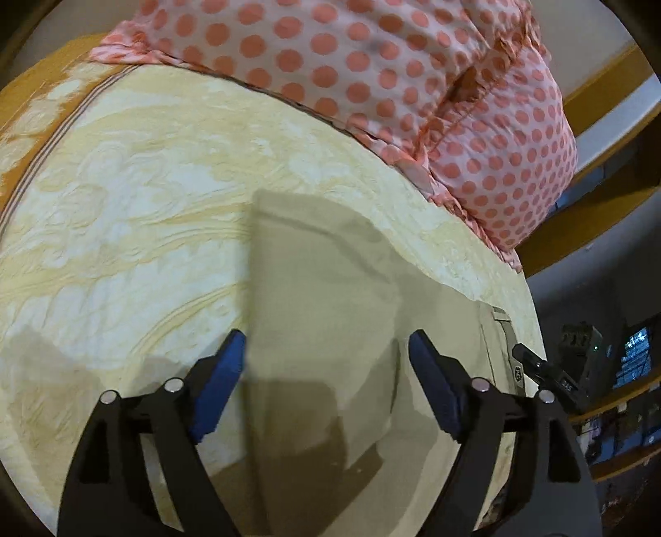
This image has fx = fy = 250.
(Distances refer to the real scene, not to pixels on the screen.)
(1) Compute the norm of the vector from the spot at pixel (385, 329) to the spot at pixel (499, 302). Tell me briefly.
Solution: About 12.8 inches, straight-line.
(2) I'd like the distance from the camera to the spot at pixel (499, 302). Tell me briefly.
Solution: 14.6 inches from the camera.
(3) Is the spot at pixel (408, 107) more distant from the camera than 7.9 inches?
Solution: Yes
